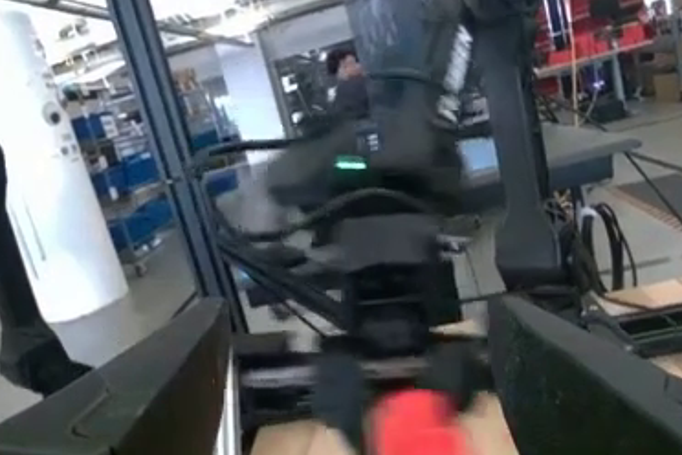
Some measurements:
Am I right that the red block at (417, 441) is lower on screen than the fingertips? Yes.
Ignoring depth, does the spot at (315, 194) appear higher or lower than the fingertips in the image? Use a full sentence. In the image, the spot at (315, 194) appears higher than the fingertips.
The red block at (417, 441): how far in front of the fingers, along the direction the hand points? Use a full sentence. Moving straight along its axis, the tool tip reaches the level of the red block at (417, 441) after 135 mm.
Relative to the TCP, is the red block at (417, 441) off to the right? yes
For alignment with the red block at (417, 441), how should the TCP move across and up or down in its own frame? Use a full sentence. The sideways and vertical offset from the gripper's axis to the red block at (417, 441) is 44 mm right and 145 mm down.
